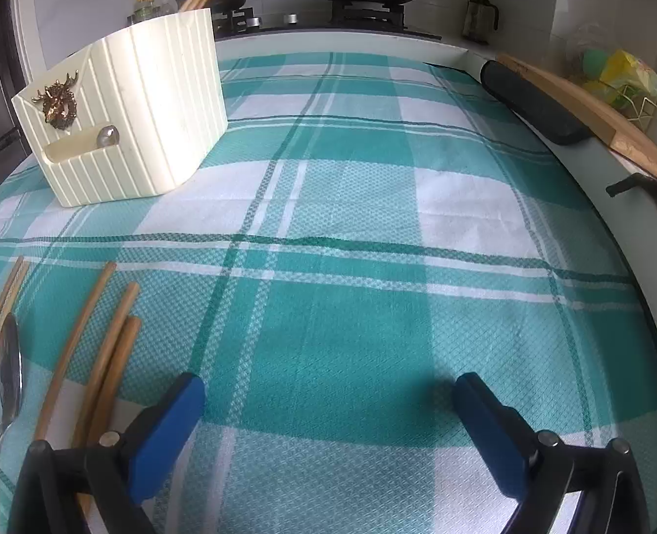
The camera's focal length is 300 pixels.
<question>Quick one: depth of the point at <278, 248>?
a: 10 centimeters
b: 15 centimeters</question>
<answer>b</answer>
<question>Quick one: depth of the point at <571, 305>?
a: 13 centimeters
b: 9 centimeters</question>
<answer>a</answer>
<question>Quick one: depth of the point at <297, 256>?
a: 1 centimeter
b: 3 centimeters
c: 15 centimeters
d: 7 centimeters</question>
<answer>c</answer>
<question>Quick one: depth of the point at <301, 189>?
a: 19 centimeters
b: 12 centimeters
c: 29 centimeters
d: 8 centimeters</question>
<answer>a</answer>
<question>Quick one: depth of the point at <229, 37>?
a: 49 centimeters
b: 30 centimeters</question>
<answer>a</answer>
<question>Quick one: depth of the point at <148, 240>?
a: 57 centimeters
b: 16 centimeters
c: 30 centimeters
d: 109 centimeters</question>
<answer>b</answer>
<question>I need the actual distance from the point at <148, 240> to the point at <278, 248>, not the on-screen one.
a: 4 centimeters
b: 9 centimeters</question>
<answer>b</answer>
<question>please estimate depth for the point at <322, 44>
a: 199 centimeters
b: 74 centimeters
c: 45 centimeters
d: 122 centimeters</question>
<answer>c</answer>
